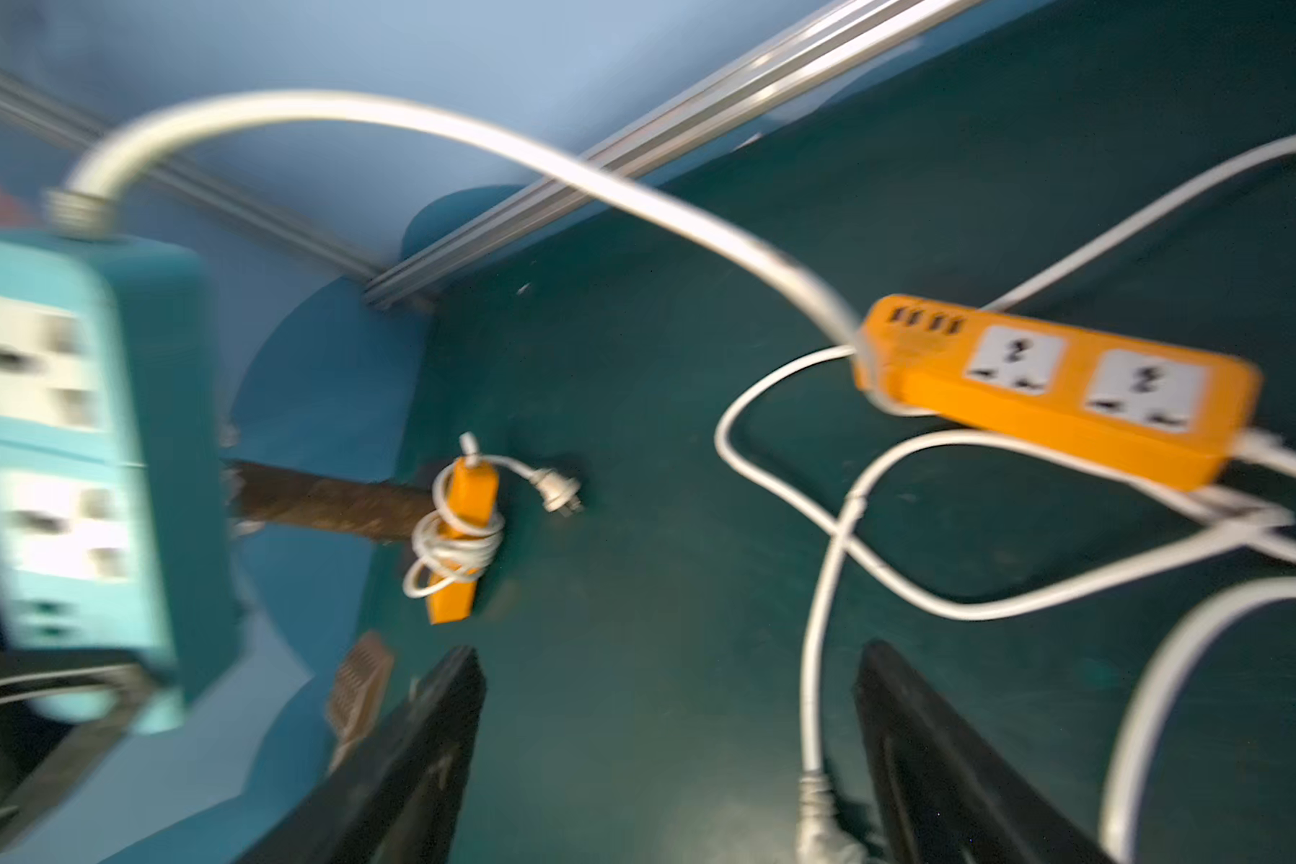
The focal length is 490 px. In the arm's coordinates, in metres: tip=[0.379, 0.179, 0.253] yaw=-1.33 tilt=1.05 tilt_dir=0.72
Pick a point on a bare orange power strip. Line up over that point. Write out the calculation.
Bare orange power strip: pixel (1136, 405)
Spot straight below the gripper: (934, 654)
Error right in the image ≈ 0.108 m
Error up in the image ≈ 0.095 m
Image right, in the arm's axes = (cos(yaw), sin(yaw)) = (cos(-1.33), sin(-1.33)) = (0.238, -0.971)
Image up, in the arm's axes = (-sin(yaw), cos(yaw)) = (0.971, 0.238)
Move = error right × image right + error up × image up = 0.108 × (0.238, -0.971) + 0.095 × (0.971, 0.238) = (0.118, -0.082) m
Target = tip + move = (0.379, 0.179) + (0.118, -0.082) = (0.497, 0.097) m
Distance to move = √(0.118² + (-0.082)²) = 0.144 m
Already lined up (within 0.02 m)? 0.144 ≥ 0.02, so no
